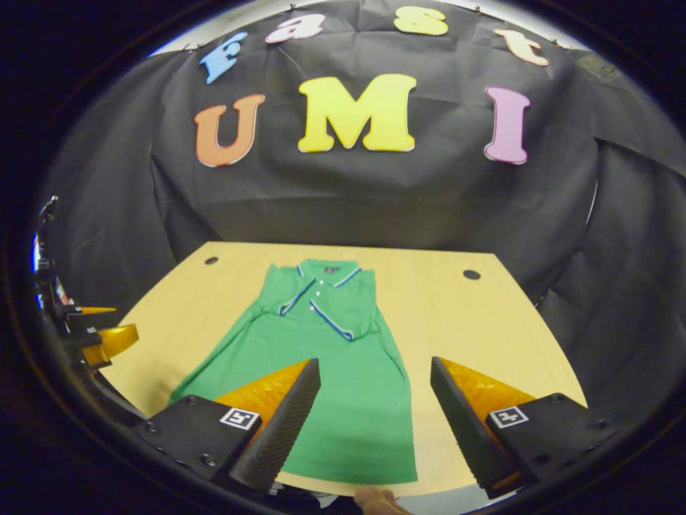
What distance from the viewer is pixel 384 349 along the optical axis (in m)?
0.382

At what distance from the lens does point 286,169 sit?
2.205ft

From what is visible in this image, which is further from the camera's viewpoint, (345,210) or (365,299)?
(345,210)

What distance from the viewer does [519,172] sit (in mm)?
529

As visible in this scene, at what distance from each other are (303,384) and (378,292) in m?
0.450

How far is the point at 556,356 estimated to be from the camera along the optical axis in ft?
0.890

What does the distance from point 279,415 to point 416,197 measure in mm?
697

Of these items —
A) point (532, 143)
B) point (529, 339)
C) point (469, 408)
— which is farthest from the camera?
point (532, 143)

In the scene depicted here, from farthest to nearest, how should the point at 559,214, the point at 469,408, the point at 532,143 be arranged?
the point at 559,214, the point at 532,143, the point at 469,408

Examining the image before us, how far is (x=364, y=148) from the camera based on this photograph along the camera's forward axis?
609mm

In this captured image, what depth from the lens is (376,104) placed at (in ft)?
1.738

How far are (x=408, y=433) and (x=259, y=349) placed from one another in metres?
0.306

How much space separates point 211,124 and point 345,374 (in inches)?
37.10

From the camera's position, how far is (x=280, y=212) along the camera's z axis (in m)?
0.753

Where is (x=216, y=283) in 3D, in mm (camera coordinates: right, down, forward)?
(-379, 83, 605)

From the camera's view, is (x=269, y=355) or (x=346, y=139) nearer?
(x=269, y=355)

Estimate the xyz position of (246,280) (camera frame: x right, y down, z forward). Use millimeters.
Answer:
(-280, 70, 619)

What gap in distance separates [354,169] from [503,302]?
0.592 meters

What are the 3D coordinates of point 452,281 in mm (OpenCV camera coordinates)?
(297, 73, 573)

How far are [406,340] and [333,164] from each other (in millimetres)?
577

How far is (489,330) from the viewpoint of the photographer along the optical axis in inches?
15.34

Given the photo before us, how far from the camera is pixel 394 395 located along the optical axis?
0.291 m

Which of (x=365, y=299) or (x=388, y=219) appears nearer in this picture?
(x=365, y=299)
